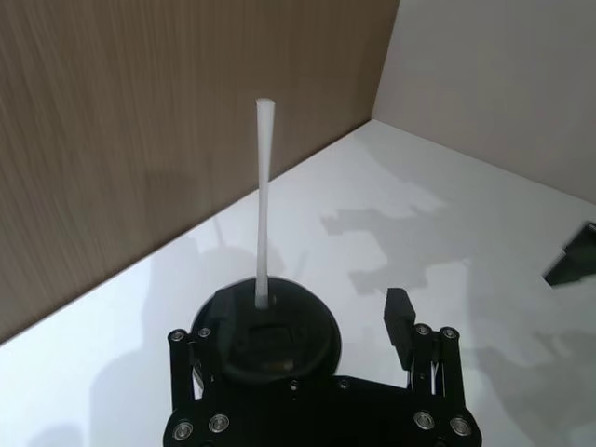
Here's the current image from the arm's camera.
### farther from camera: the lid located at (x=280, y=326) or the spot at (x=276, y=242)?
The spot at (x=276, y=242) is more distant.

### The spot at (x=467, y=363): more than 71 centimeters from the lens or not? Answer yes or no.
no

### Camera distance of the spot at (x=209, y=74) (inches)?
I'd say 12.8 inches.

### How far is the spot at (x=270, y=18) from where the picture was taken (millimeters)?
Roughly 354 millimeters.

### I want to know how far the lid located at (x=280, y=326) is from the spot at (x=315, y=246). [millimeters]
approx 213 millimeters

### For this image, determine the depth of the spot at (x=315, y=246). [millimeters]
It's about 423 millimeters away.

